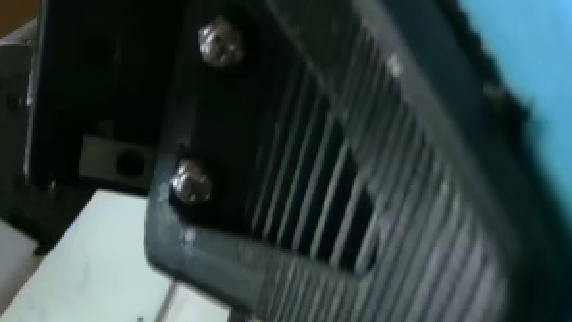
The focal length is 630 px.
Can you tell how far point (101, 299) is from the camera?
a: 1.51m
b: 5.45m
c: 2.87m
Answer:
c
What distance separates point (95, 282) from point (101, 299)?
a: 0.04m
b: 0.21m
c: 0.10m
d: 0.47m
Answer:
c
Which is farther out, point (114, 313) or point (155, 220)?
a: point (155, 220)
b: point (114, 313)
Answer:
b
From the camera, how far is point (104, 228)?
a: 5.22m
b: 1.44m
c: 2.74m
Answer:
c
Point (95, 282) vs point (380, 64): is the first one farther from the camera?
a: No
b: Yes
Answer:
b
